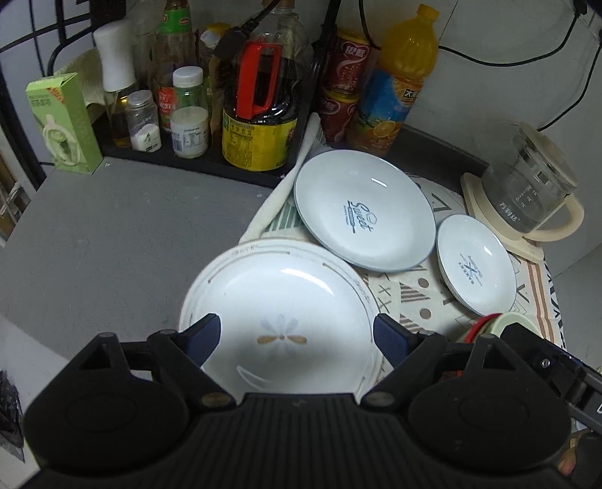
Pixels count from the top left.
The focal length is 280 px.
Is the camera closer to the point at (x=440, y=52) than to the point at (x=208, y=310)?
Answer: no
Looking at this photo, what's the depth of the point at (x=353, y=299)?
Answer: 29.5 cm
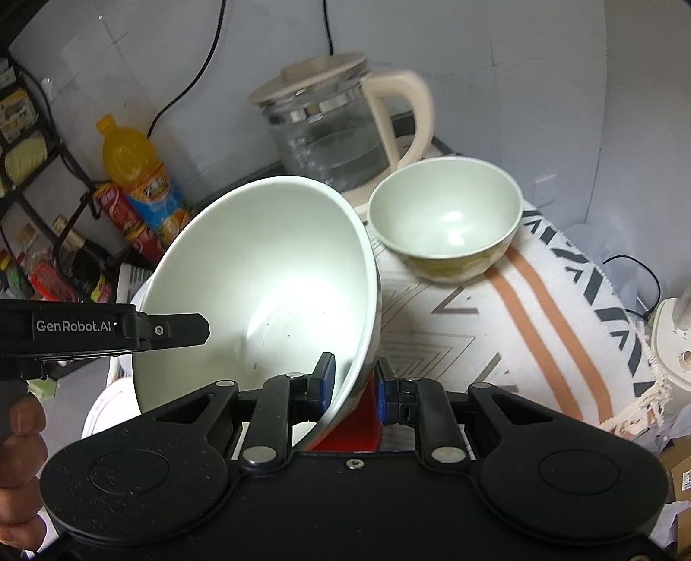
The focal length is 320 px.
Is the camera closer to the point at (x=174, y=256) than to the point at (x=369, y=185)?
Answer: yes
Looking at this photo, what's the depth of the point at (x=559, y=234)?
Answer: 30.9 cm
